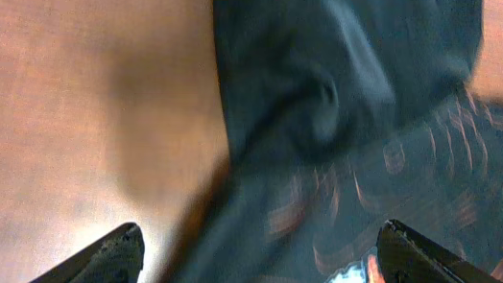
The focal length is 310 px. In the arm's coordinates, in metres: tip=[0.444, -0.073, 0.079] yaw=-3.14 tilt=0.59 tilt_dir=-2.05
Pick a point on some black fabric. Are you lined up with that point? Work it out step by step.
Black fabric: pixel (369, 145)
Spot straight below the gripper: (214, 196)
Error right in the image ≈ 0.101 m
Error up in the image ≈ 0.030 m
Image right, in the arm's axes = (cos(yaw), sin(yaw)) = (cos(-3.14), sin(-3.14)) = (-1.000, -0.002)
Image up, in the arm's axes = (-sin(yaw), cos(yaw)) = (0.002, -1.000)
Move = error right · image right + error up · image up = 0.101 · (-1.000, -0.002) + 0.030 · (0.002, -1.000) = (-0.101, -0.030) m
Goal = tip + move = (0.444, -0.073) + (-0.101, -0.030) = (0.343, -0.103) m
Length of the move = √((-0.101)² + (-0.030)²) = 0.105 m
Lined up (within 0.02 m)? 0.105 ≥ 0.02, so no
